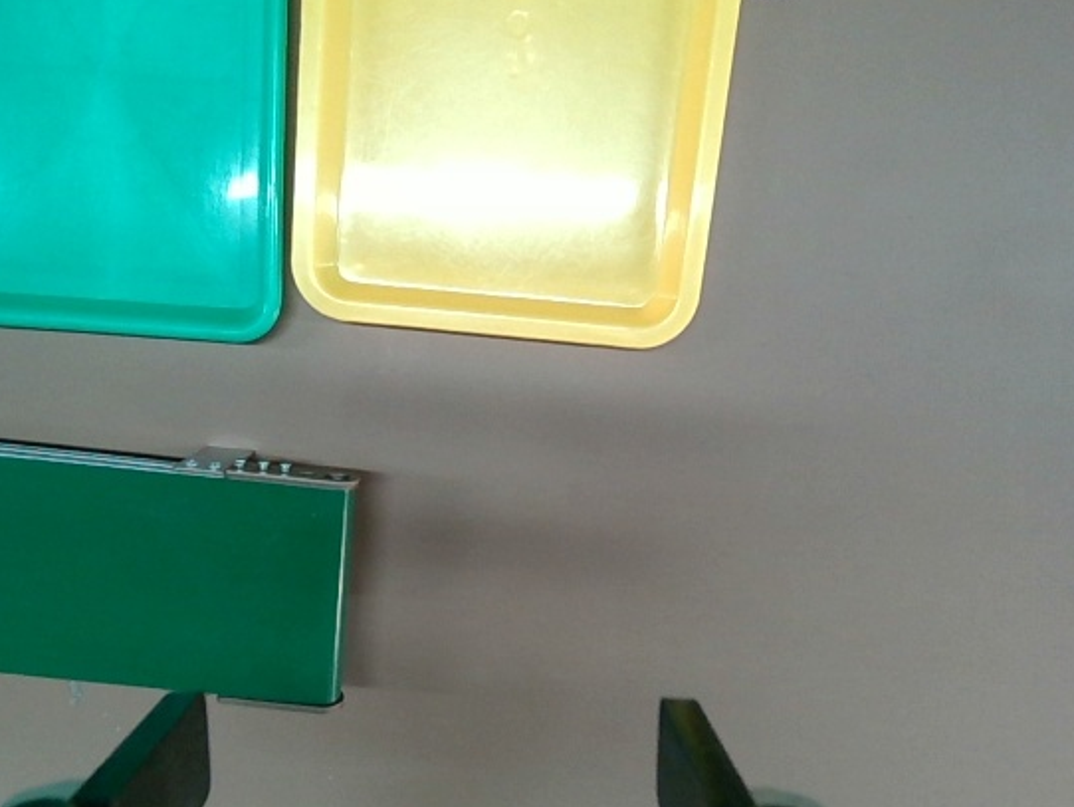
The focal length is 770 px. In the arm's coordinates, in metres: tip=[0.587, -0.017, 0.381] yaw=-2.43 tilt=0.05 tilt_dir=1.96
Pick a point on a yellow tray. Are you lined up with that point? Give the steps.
Yellow tray: pixel (510, 117)
Spot straight below the gripper: (478, 432)
Offset right in the picture: about 0.023 m
Offset up in the picture: about 0.210 m
Picture right, in the arm's axes = (cos(yaw), sin(yaw)) = (cos(-2.43), sin(-2.43)) = (-0.757, -0.653)
Picture up, in the arm's axes = (-sin(yaw), cos(yaw)) = (0.653, -0.757)
Move = offset right * picture right + offset up * picture up = 0.023 * (-0.757, -0.653) + 0.210 * (0.653, -0.757) = (0.120, -0.174) m
New position = tip + move = (0.587, -0.017) + (0.120, -0.174) = (0.707, -0.191) m
Length of the move = sqrt(0.120^2 + (-0.174)^2) = 0.211 m
Lined up (within 0.02 m)? 0.211 >= 0.02, so no
